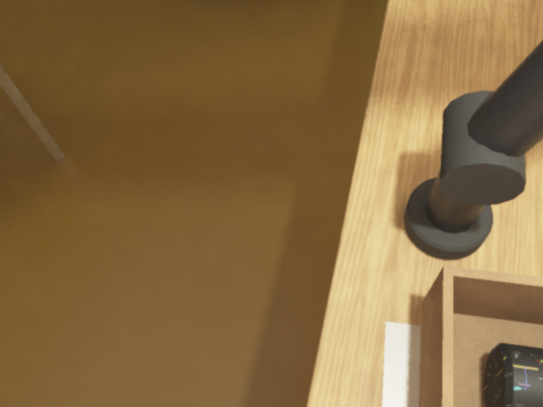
camera range to the point at <161, 38>:
195.9 cm
the point at <445, 350> depth from viewpoint:
51.5 cm
nearer the camera, the point at <41, 210> or the point at <495, 10>:
the point at <495, 10>
lens-to-point at <461, 396> distance:
60.4 cm
the point at <495, 10> distance from the point at <389, 5>:
17.2 cm
the point at <422, 372> z-depth:
60.7 cm
